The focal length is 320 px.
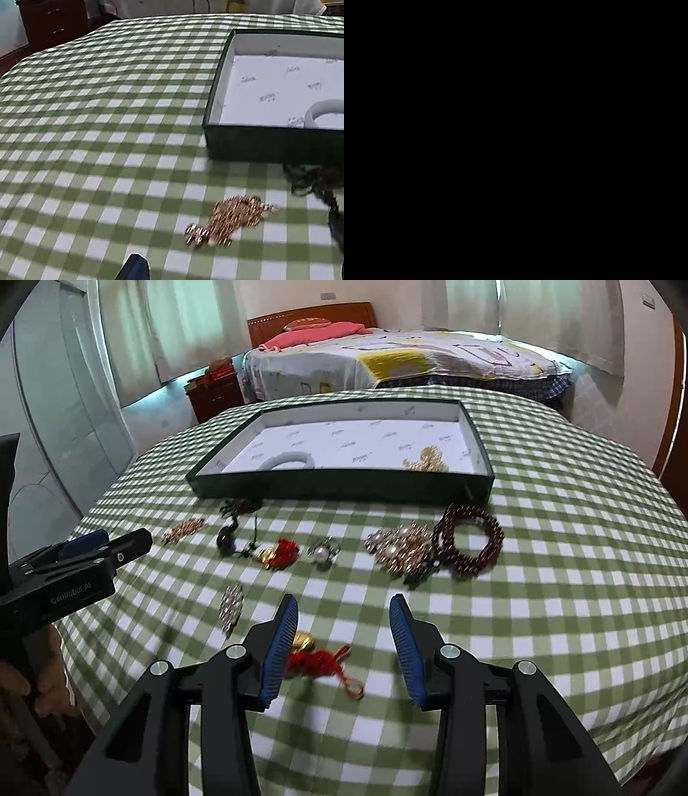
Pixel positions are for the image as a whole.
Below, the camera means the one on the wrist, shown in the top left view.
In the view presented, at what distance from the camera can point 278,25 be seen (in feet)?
1.60

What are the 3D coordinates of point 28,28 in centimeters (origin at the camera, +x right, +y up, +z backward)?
(-100.5, 76.0, -191.9)

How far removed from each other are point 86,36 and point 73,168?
0.47 m

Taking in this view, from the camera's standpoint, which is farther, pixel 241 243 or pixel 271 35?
pixel 271 35

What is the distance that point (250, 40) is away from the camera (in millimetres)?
382

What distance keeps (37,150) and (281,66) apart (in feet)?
0.95

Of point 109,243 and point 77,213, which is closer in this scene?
point 109,243

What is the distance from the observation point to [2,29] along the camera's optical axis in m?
2.11

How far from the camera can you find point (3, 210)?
9.71 inches

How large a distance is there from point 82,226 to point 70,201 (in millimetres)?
30

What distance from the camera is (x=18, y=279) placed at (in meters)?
0.19

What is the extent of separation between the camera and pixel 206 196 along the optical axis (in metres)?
0.22

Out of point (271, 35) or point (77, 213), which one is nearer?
point (77, 213)

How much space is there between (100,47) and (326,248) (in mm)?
461

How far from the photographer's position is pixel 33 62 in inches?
20.51

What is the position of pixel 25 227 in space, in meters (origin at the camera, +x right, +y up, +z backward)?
(-0.120, -0.064, -0.227)

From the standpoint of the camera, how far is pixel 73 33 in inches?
82.03
